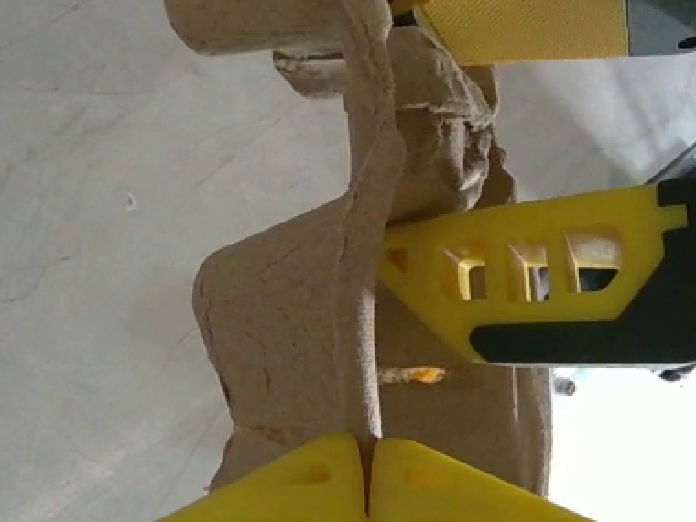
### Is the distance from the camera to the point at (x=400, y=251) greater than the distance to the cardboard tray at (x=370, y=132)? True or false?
true

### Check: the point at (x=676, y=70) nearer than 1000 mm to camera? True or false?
true

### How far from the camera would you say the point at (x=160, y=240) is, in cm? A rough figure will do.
35 cm

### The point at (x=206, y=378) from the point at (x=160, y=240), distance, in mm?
72 mm

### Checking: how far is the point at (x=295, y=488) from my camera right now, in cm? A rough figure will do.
8 cm

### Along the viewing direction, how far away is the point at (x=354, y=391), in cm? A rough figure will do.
9 cm

